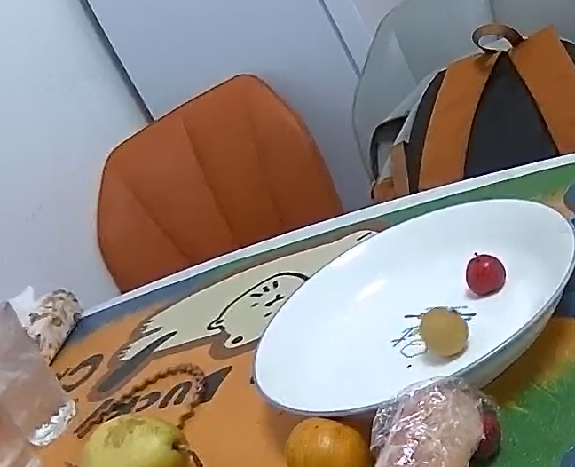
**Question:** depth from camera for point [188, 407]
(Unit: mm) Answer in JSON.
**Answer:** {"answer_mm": 495}

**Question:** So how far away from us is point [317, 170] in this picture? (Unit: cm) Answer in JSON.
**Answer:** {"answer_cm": 121.9}

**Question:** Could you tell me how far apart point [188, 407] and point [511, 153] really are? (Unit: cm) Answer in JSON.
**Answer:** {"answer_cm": 51.0}

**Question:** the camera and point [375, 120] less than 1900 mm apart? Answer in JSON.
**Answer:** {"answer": true}

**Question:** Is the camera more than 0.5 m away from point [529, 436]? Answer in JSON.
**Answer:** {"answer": false}

